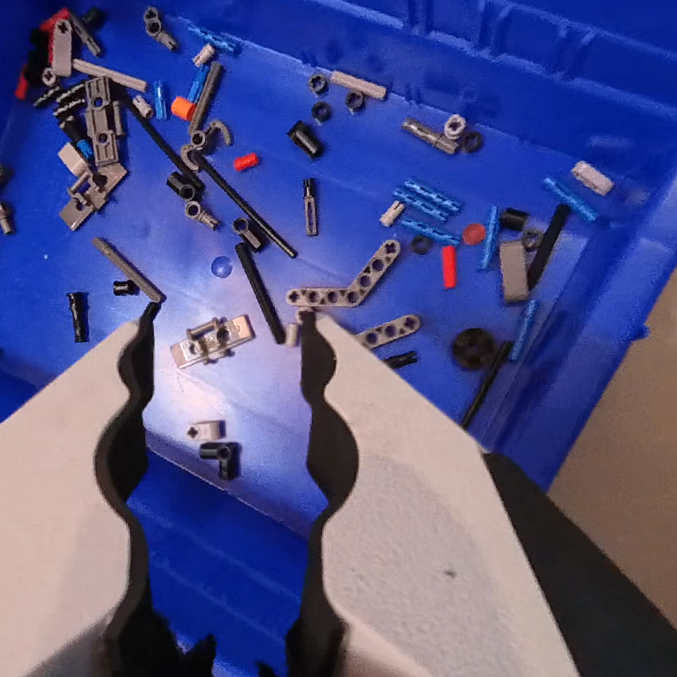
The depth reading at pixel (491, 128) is 27.0 cm.
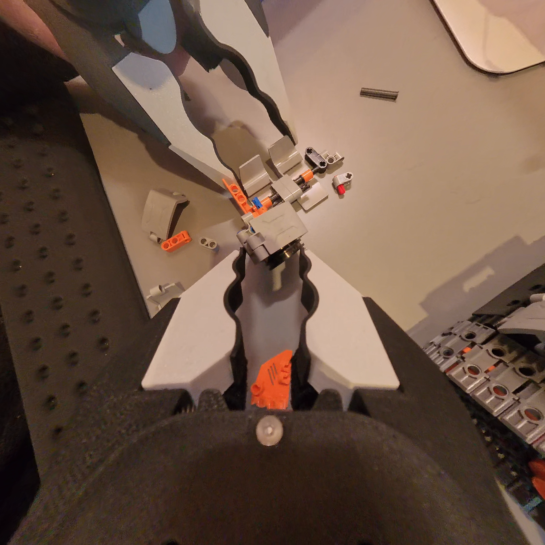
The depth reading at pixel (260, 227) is 13.7 cm.
